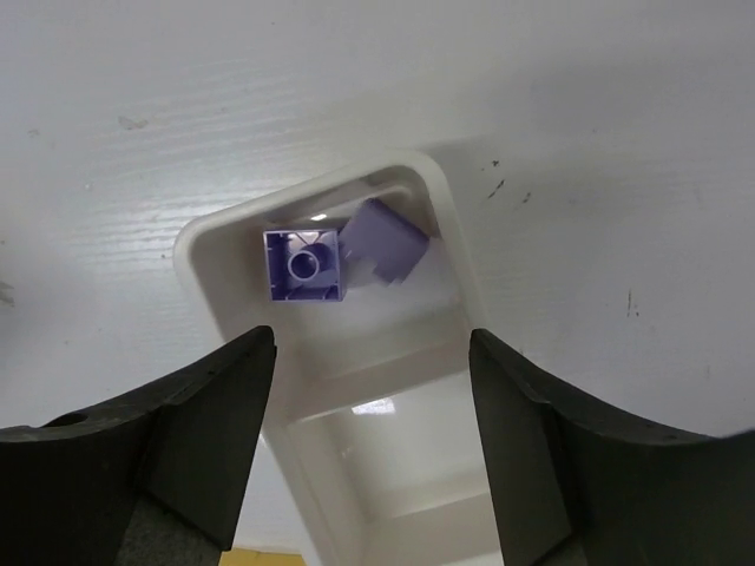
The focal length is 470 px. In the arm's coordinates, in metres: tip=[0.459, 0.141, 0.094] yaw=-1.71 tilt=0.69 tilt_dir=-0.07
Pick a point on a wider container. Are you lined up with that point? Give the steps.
Wider container: at (371, 433)
Spot straight below the gripper: (385, 291)
Offset right in the image ≈ -0.008 m
Offset up in the image ≈ -0.075 m
Image right, in the arm's axes = (cos(yaw), sin(yaw)) = (cos(-1.71), sin(-1.71)) = (-0.139, -0.990)
Image up, in the arm's axes = (-sin(yaw), cos(yaw)) = (0.990, -0.139)
Move = offset right × image right + offset up × image up = -0.008 × (-0.139, -0.990) + (-0.075) × (0.990, -0.139) = (-0.073, 0.018) m
Target = tip + move = (0.459, 0.141) + (-0.073, 0.018) = (0.386, 0.159) m
Distance to move = √((-0.073)² + 0.018²) = 0.075 m
Lined up (within 0.02 m)? 0.075 ≥ 0.02, so no
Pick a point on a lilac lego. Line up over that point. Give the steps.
Lilac lego: at (302, 256)
Spot straight below the gripper: (385, 291)
Offset right in the image ≈ -0.034 m
Offset up in the image ≈ 0.019 m
Image right, in the arm's axes = (cos(yaw), sin(yaw)) = (cos(-1.71), sin(-1.71)) = (-0.139, -0.990)
Image up, in the arm's axes = (-sin(yaw), cos(yaw)) = (0.990, -0.139)
Move = offset right × image right + offset up × image up = -0.034 × (-0.139, -0.990) + 0.019 × (0.990, -0.139) = (0.024, 0.031) m
Target = tip + move = (0.459, 0.141) + (0.024, 0.031) = (0.483, 0.172) m
Distance to move = √(0.024² + 0.031²) = 0.039 m
Lined up to begin with (within 0.02 m)? 0.039 ≥ 0.02, so no
